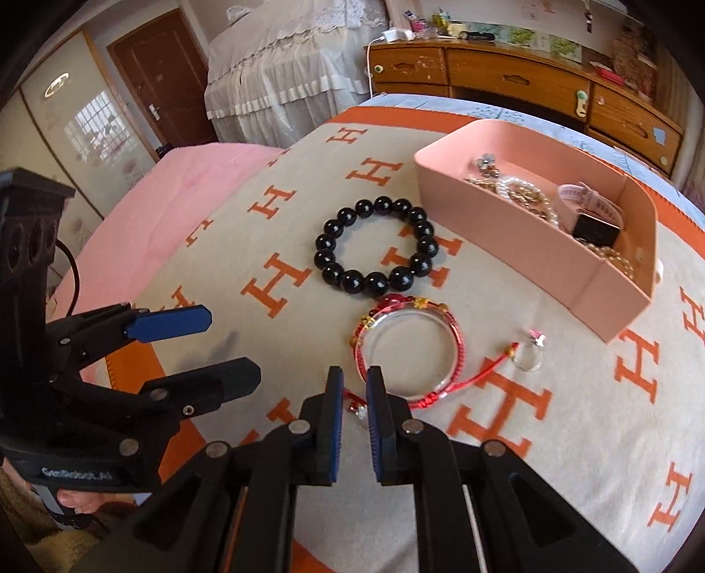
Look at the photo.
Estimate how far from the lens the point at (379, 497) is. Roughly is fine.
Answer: ~11 cm
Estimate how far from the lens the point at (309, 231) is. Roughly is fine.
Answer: ~22 cm
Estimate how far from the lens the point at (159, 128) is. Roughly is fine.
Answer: ~186 cm
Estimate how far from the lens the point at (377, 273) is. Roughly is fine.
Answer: ~16 cm
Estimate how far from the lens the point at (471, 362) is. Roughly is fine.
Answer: ~13 cm
